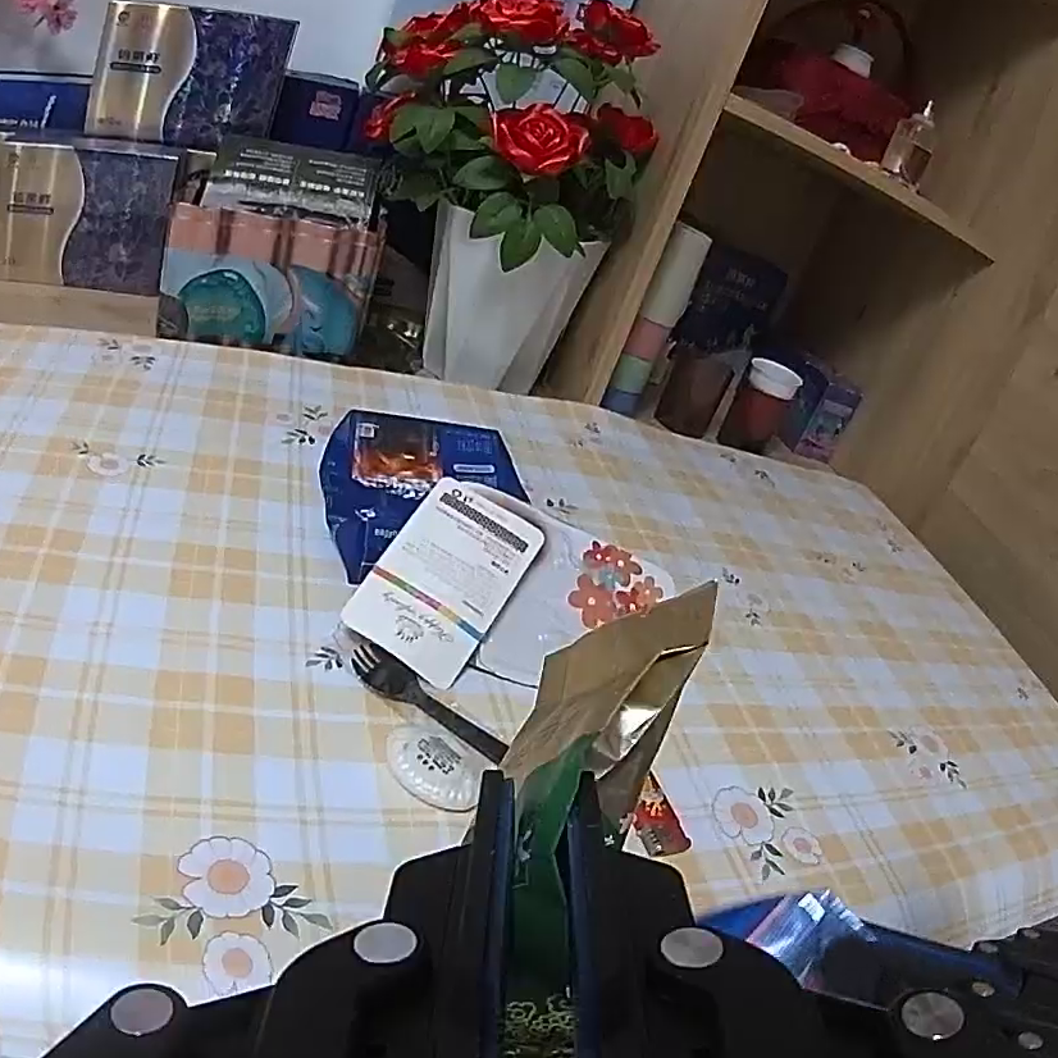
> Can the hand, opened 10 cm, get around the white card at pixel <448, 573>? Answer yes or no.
Yes
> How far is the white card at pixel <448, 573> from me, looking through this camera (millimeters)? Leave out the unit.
423
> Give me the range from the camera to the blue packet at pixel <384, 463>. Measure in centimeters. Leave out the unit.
53.0
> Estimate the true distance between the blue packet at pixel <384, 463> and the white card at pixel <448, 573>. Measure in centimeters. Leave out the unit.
14.4
